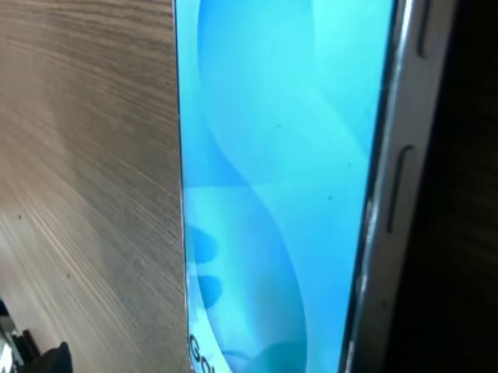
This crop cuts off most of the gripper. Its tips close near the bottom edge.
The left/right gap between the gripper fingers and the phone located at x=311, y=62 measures 1.6 cm right.
